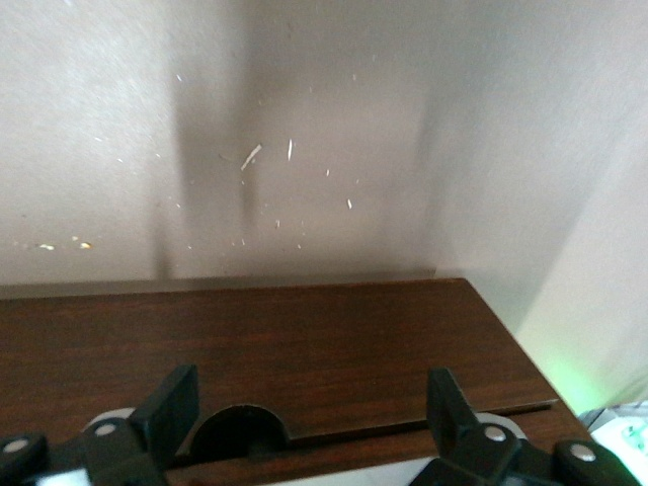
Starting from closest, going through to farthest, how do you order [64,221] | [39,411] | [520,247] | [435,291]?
[39,411] < [64,221] < [435,291] < [520,247]

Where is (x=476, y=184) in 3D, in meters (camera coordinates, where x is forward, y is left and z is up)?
(0.247, -0.094, 0.040)

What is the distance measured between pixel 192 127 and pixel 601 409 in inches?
22.31

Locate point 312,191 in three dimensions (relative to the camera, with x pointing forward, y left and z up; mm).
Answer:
(224, 8, 32)

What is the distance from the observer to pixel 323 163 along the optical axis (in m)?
0.215

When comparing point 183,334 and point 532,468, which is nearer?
point 532,468

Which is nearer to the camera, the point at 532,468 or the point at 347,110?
the point at 532,468

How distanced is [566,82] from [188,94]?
20.5 cm

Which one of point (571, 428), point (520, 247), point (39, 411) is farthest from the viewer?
point (520, 247)

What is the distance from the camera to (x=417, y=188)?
239mm

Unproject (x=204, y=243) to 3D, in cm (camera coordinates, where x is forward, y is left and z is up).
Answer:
(22.7, 7.1, 0.2)

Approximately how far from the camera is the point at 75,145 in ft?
0.598

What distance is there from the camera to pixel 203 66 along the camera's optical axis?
0.578 ft

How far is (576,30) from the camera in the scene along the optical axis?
20.6 cm

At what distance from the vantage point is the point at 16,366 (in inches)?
6.79

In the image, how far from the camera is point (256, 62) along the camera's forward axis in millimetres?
180

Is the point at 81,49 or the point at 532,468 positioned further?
the point at 81,49

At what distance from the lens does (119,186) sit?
19.8 cm

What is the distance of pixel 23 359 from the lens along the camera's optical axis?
0.176 m

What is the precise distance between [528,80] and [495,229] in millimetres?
98

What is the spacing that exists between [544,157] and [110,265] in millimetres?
270

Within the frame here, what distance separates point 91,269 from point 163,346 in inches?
2.72

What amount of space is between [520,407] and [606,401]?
0.394 meters
